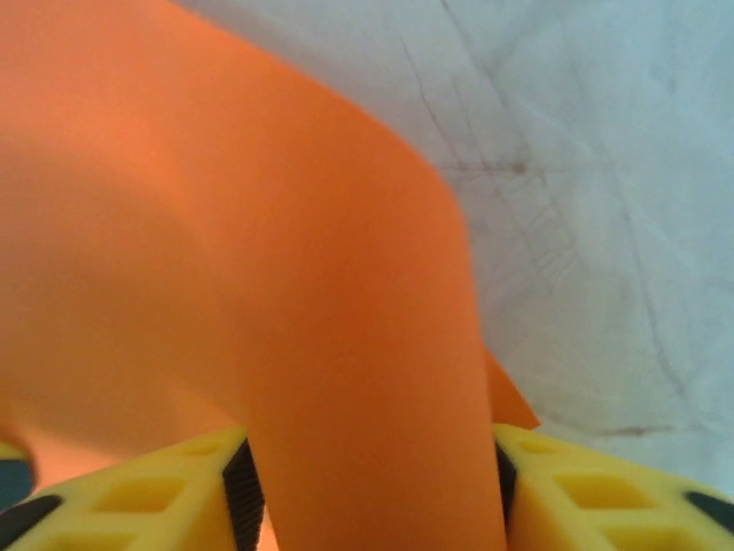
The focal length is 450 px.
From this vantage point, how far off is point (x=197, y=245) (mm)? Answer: 94mm.
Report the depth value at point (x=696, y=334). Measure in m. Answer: 0.076m.
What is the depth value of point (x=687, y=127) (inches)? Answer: 2.7in.
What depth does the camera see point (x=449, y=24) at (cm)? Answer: 7.1cm.
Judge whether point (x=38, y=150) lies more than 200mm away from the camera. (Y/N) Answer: N.
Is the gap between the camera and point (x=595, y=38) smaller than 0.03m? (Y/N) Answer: N.
